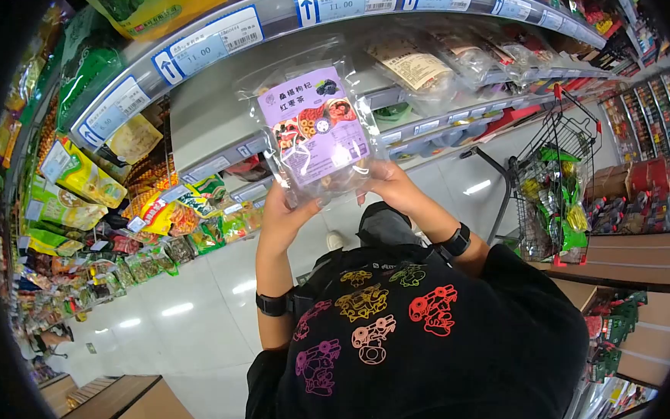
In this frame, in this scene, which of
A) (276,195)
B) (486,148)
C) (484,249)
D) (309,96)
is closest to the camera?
(309,96)

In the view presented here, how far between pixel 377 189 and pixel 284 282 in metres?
0.190

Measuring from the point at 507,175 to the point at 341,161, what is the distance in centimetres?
119.2

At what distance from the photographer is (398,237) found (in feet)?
1.928

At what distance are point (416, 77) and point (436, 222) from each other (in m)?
0.232

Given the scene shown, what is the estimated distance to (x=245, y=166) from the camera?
1.631 feet

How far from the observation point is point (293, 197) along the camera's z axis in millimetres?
307

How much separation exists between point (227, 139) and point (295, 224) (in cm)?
19.9

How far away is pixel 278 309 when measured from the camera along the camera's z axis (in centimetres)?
33.2

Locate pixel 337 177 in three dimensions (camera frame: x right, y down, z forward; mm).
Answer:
(3, -39, 285)

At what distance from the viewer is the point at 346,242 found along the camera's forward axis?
1.355m

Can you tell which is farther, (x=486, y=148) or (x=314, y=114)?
(x=486, y=148)

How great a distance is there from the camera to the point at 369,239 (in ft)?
2.139

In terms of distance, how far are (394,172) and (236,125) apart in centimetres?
26.2

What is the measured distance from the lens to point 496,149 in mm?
1344

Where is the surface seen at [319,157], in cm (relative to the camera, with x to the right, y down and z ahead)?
(-1.9, -6.2, 27.7)

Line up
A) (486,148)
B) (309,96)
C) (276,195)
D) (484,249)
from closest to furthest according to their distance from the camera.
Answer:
(309,96), (276,195), (484,249), (486,148)

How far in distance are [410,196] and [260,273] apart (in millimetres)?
239

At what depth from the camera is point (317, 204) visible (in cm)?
28.2

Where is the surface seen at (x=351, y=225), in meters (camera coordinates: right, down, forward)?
(0.093, 0.090, 1.294)

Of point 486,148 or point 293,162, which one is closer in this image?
point 293,162

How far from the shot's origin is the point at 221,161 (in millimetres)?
377

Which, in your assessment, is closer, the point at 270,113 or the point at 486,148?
the point at 270,113
